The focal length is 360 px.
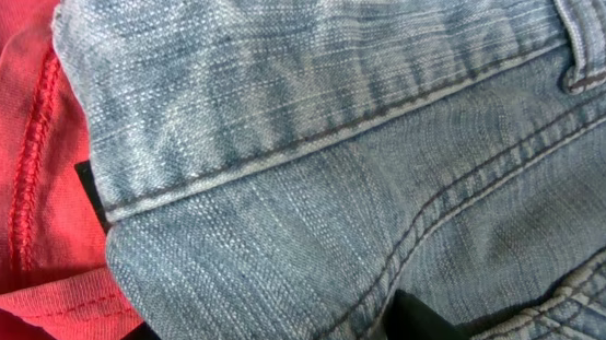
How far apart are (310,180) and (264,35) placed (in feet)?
0.11

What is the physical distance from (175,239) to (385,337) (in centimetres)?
5.5

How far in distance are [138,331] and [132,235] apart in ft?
0.07

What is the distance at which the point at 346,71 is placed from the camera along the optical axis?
0.09 metres

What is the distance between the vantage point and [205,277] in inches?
2.42

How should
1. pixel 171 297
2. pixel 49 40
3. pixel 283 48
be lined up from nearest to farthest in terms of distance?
pixel 171 297, pixel 283 48, pixel 49 40

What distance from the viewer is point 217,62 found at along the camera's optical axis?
0.07 metres

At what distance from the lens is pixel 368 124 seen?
0.318 ft

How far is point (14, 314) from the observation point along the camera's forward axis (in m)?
0.09

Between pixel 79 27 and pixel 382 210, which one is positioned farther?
pixel 382 210

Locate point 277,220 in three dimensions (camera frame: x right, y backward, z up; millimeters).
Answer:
(-5, -69, -10)

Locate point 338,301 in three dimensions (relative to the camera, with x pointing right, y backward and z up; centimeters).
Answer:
(0.7, -7.1, -2.6)

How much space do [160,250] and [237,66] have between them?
3.8 centimetres

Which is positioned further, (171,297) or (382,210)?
(382,210)

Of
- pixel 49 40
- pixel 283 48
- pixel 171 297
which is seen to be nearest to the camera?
pixel 171 297

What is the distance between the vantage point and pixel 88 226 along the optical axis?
0.10 metres

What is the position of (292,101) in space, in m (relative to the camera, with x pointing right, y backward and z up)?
(-0.002, -0.078, 0.015)

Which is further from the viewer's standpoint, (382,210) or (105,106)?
(382,210)

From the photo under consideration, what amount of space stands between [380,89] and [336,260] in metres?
0.05

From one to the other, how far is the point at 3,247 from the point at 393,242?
0.10 meters

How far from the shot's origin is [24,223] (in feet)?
0.31

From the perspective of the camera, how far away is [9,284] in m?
0.09

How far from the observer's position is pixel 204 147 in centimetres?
6.5
